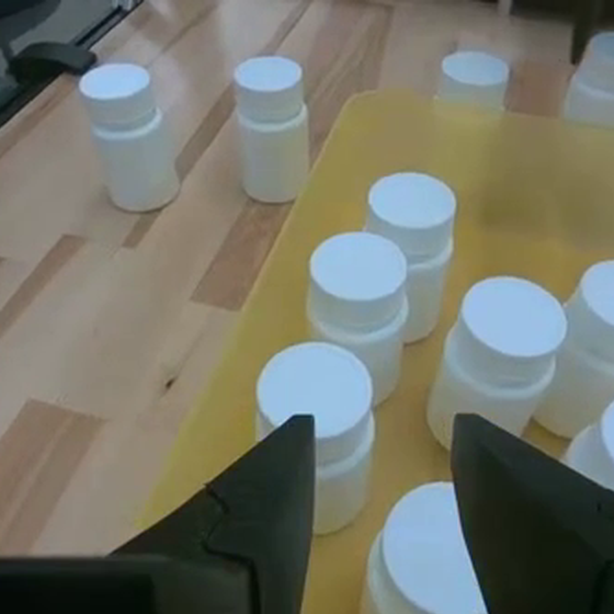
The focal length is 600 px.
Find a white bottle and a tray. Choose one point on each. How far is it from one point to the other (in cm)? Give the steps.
White bottle: pixel (131, 136), depth ≈ 30.6 cm
Tray: pixel (579, 195), depth ≈ 31.1 cm
Offset across the image ≈ 23.4 cm
Depth offset = 31.1 − 30.6 = 0.5 cm
Total distance = √(offset across the image² + depth offset²) = √(23.4² + 0.5²) = 23.4 cm
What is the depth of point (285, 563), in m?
0.076
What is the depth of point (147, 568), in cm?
3.5
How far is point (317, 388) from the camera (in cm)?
18.2
